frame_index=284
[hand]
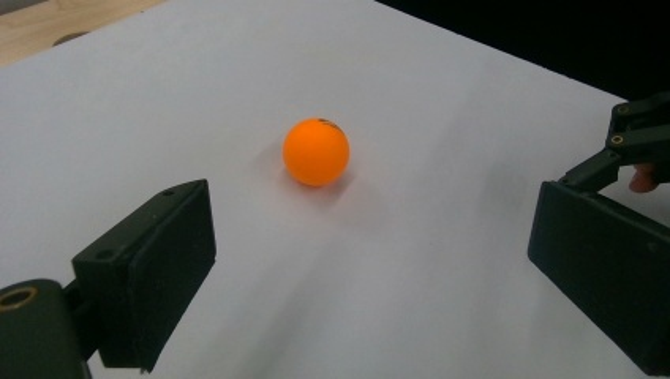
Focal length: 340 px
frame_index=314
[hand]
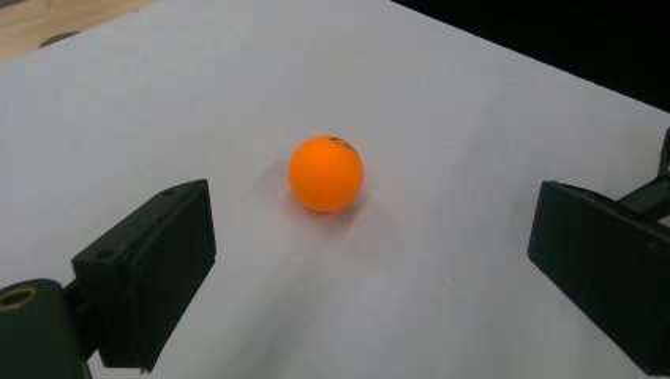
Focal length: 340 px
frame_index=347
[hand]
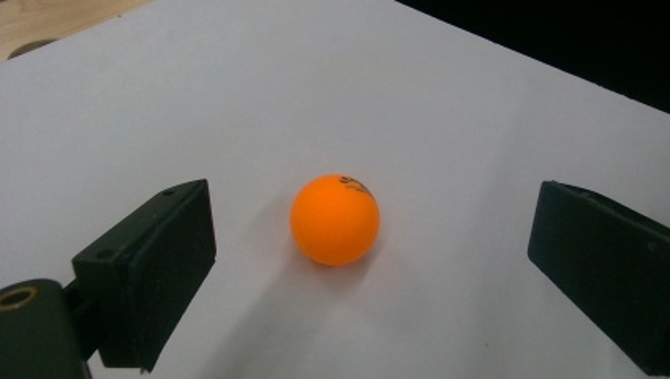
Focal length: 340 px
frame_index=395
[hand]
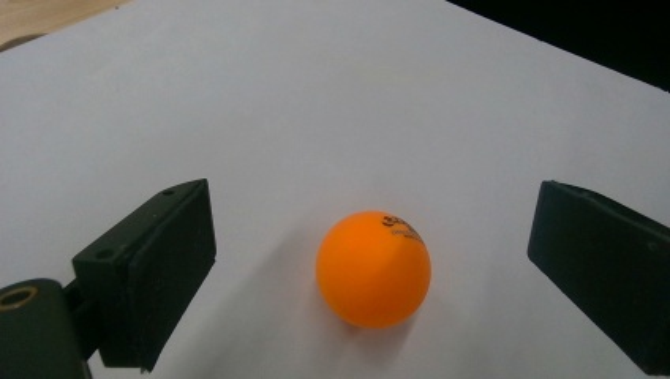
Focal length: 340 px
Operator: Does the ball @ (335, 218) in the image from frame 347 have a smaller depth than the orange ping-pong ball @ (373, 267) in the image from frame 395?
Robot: No
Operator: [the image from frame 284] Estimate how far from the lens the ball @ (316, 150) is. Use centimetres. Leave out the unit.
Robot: 19.2
